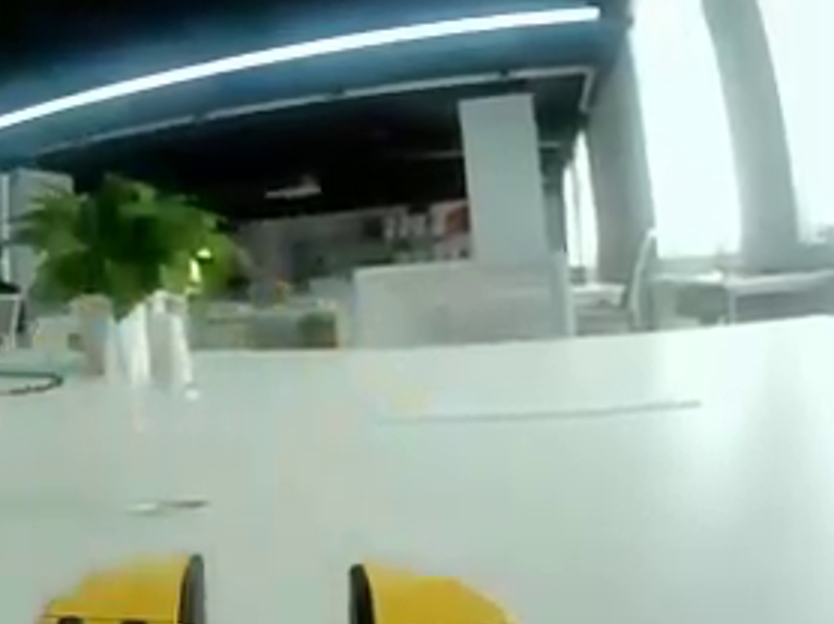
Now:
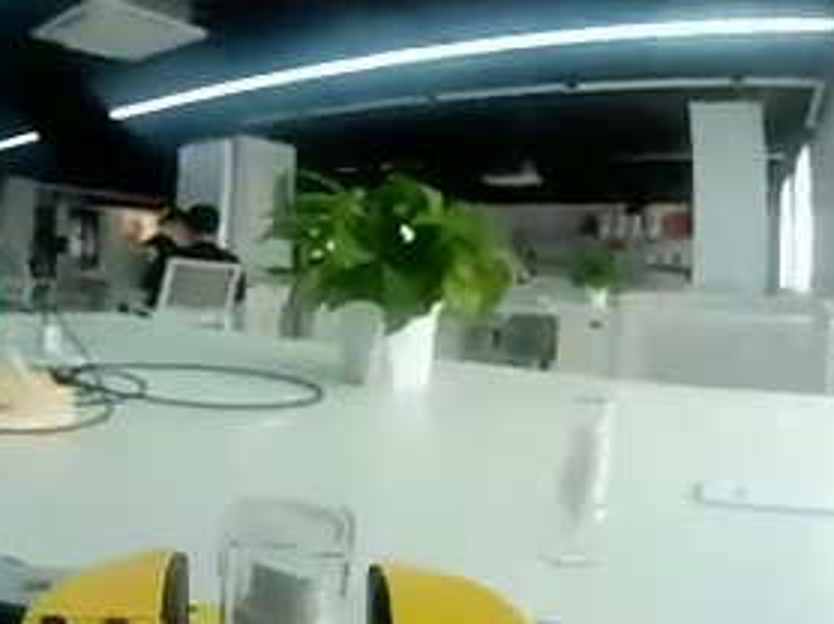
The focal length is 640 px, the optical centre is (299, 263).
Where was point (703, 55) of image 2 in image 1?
[468, 53]
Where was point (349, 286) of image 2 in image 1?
[76, 282]
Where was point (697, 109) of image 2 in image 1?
[466, 106]
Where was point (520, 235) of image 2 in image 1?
[305, 244]
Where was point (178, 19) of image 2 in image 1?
out of view
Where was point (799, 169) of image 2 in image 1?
[577, 156]
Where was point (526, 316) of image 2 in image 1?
[309, 316]
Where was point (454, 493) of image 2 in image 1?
[146, 434]
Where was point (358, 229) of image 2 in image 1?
[77, 226]
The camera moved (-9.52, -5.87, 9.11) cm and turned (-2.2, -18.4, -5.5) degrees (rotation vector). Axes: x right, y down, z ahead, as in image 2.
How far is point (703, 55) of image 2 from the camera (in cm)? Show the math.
Same point in image 1: (468, 53)
Lens distortion: too large to triangulate
Depth ≈ 343.1 cm
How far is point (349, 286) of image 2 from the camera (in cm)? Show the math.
Same point in image 1: (76, 282)
Lens distortion: too large to triangulate
Depth ≈ 86.1 cm
